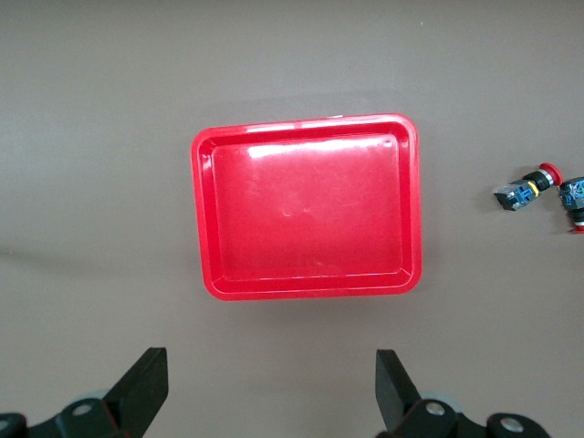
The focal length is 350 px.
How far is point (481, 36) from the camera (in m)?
0.495
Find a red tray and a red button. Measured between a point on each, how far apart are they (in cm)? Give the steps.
Red tray: at (306, 205), depth ≈ 54.7 cm
Red button: at (528, 189), depth ≈ 48.8 cm
Offset in the image plane ≈ 30.9 cm
Depth offset = 54.7 - 48.8 = 5.9 cm
Straight-line distance = √(offset in the image plane² + depth offset²) = √(30.9² + 5.9²) = 31.5 cm
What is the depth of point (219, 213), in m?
0.560
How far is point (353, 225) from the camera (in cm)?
54.6
